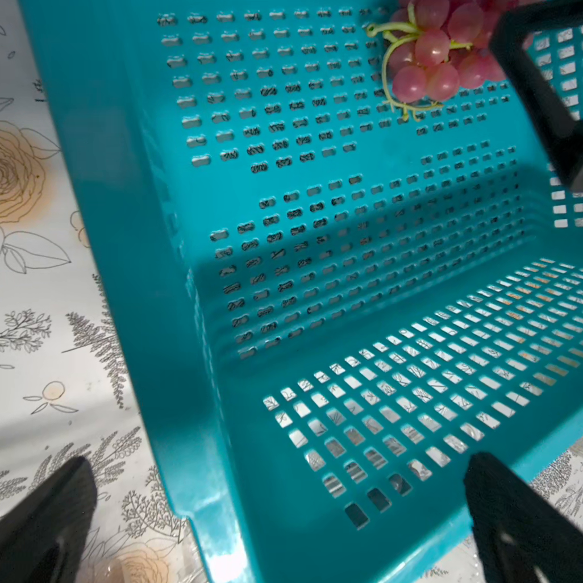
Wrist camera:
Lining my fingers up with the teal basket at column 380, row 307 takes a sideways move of 6.9 cm right.
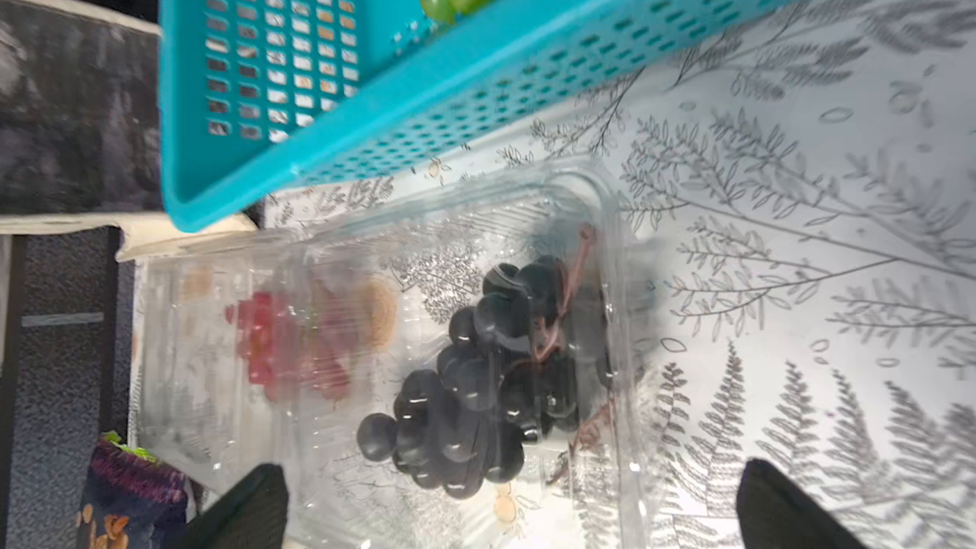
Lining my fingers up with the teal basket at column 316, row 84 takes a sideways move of 11.1 cm left.
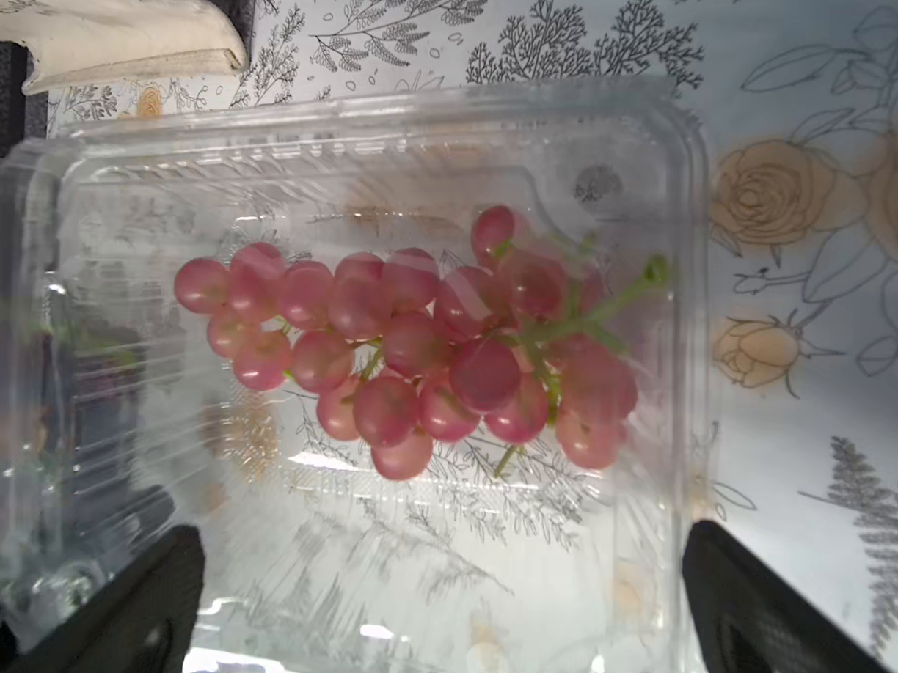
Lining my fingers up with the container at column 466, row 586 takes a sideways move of 1.0 cm right.
